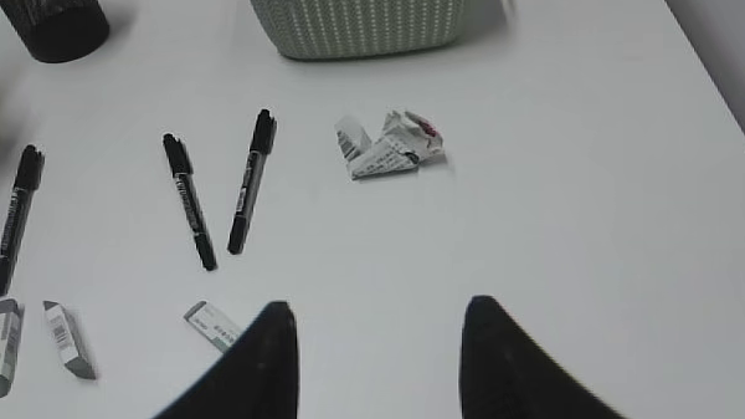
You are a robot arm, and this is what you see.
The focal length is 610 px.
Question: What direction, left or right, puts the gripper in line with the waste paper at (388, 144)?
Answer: right

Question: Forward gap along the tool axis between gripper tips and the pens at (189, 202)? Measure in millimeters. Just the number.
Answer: 304

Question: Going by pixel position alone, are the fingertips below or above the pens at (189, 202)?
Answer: below

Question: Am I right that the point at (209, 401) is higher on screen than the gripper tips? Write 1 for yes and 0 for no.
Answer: 0

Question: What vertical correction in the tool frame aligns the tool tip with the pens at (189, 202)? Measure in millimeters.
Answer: down by 94

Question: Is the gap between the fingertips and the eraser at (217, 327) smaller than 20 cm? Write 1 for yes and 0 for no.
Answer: 0

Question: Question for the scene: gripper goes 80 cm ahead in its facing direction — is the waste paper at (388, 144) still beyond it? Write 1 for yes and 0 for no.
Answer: 0

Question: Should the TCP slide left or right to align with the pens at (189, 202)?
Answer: left

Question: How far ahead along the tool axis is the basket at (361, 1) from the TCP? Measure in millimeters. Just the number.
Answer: 406

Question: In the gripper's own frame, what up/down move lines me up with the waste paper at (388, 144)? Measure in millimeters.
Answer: down by 58

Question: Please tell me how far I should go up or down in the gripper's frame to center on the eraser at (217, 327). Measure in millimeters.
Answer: down by 136

